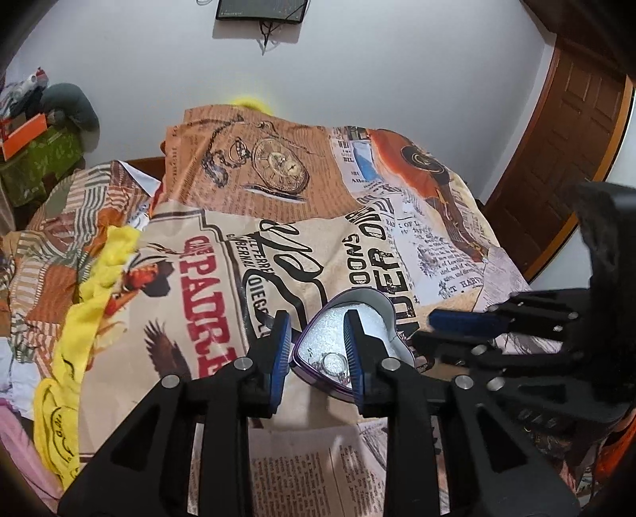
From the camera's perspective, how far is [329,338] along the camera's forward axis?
0.641 feet

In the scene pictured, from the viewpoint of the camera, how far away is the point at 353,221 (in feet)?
1.228

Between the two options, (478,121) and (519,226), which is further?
(519,226)

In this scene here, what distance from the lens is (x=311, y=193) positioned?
481mm

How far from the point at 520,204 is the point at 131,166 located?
2419 mm

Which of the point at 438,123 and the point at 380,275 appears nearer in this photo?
the point at 380,275

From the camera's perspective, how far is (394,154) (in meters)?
0.626

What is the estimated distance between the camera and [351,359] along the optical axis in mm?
98

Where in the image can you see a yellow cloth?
(92, 302)

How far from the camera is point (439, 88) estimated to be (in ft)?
3.666

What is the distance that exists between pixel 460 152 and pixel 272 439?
1.996 metres

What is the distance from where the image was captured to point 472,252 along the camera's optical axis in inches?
14.48

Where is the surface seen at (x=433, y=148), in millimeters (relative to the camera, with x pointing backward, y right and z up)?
(-1466, 807, 758)

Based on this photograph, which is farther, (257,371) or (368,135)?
(368,135)

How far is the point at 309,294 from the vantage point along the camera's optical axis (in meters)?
0.230

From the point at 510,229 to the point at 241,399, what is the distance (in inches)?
88.78

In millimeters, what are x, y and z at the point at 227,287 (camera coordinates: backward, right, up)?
(-210, -83, -28)

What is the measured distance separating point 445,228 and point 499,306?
0.328 meters

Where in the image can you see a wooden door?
(565, 159)
